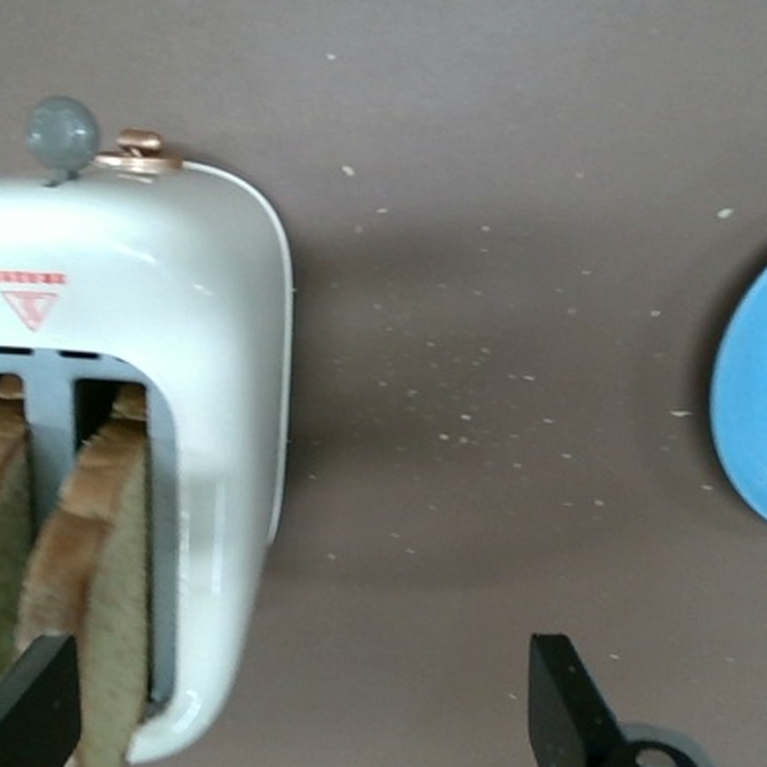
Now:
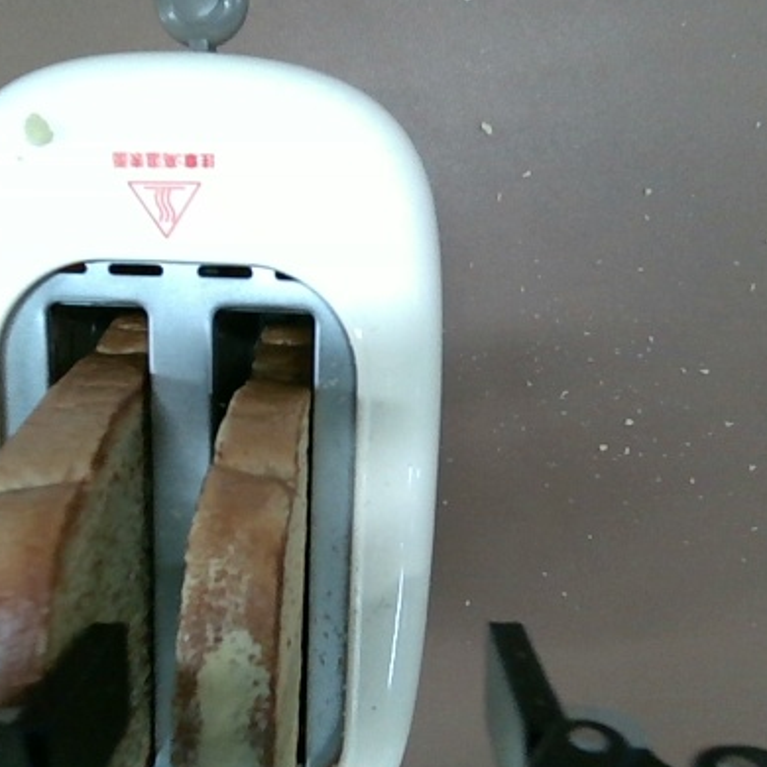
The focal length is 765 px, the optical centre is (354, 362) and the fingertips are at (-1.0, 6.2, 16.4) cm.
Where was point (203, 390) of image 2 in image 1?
[68, 435]
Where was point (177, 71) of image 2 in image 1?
[36, 208]
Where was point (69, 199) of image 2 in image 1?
out of view
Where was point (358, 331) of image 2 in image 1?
[177, 402]
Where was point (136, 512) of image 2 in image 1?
[24, 522]
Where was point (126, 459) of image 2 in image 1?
[14, 488]
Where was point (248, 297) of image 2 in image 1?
[98, 372]
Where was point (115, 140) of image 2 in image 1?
out of view
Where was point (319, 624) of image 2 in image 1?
[160, 599]
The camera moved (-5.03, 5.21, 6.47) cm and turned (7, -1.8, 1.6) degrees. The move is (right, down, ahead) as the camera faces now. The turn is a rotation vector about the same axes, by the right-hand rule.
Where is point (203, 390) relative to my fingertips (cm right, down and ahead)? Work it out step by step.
Match in image 1: (68, 435)
Lens distortion: small
Without the rotation = (68, 435) rotated by (-7, 1.8, -1.6) degrees = (93, 537)
Parallax in y = 537 - 390 = 147 px
Pixels from centre = 537 - 362 = 175 px
Depth = (focal length * move down - pixels from centre * move ahead) / parallax = (765 * 5.21 - 175 * 6.47) / 147 = (3985.65 - 1132.25) / 147 = 2853.4 / 147 = 19.4 cm
Right of the camera = (x - centre x) * depth / focal length = (203 - 354) * 19.4 / 765 = -3.8 cm
Down from the camera = (y - centre y) * depth / focal length = (390 - 362) * 19.4 / 765 = 0.7 cm
From the fingertips = (right, down, depth) - fingertips = (-3.8, 0.7, 19.4) - (-1.0, 6.2, 16.4) = (-2.8, -5.5, 3.0) cm
Would closing now pinch that exact spot? no
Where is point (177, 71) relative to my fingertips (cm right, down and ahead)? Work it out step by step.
Match in image 1: (36, 208)
Lens distortion: small
Without the rotation = (36, 208) rotated by (-7, 1.8, -1.6) degrees = (66, 313)
Parallax in y = 313 - 71 = 242 px
Pixels from centre = 313 - 362 = -49 px
Depth = (focal length * move down - pixels from centre * move ahead) / parallax = (765 * 5.21 - (-49) * 6.47) / 242 = (3985.65 - (-317.03)) / 242 = 4302.68 / 242 = 17.8 cm
Right of the camera = (x - centre x) * depth / focal length = (177 - 354) * 17.8 / 765 = -4.1 cm
Down from the camera = (y - centre y) * depth / focal length = (71 - 362) * 17.8 / 765 = -6.8 cm
From the fingertips = (right, down, depth) - fingertips = (-4.1, -6.8, 17.8) - (-1.0, 6.2, 16.4) = (-3.1, -13.0, 1.4) cm
Would closing now pinch that exact spot? no
